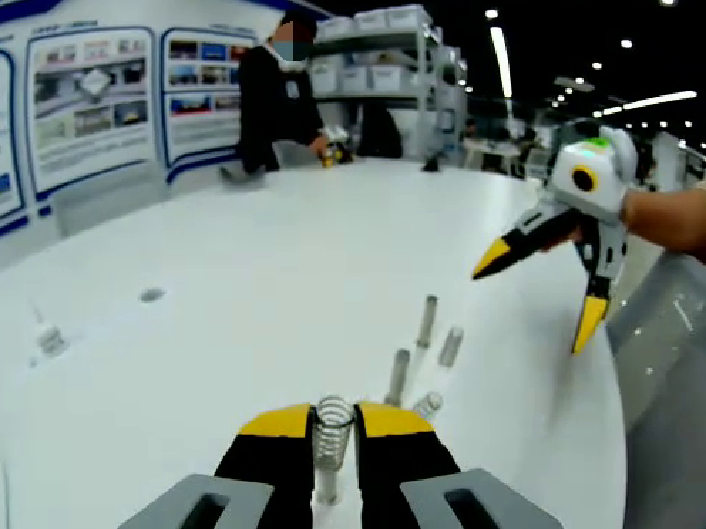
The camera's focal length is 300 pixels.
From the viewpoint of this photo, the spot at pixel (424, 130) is 222.7 centimetres away.
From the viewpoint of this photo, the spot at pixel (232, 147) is 225.3 centimetres away.
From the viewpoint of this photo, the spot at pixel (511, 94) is 429.2 centimetres away.
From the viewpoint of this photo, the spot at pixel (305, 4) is 235.8 centimetres away.
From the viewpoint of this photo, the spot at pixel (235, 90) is 208.9 centimetres away.
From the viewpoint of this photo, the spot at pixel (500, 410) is 22.3 centimetres away.
